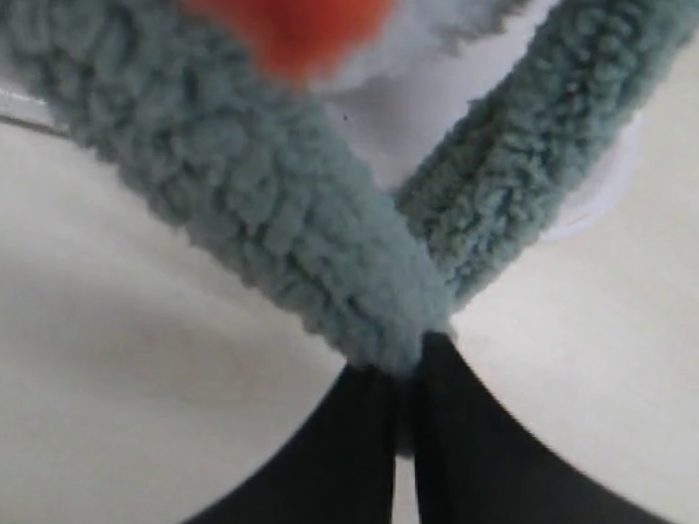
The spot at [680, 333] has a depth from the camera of 217 mm.
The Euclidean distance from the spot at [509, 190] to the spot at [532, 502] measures 75 mm.
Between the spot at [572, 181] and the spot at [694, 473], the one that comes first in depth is the spot at [572, 181].
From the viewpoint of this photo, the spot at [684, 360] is 218 mm away.
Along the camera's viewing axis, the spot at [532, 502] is 66 mm out.
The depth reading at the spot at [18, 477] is 173 mm.
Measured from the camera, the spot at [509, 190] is 130 mm away.
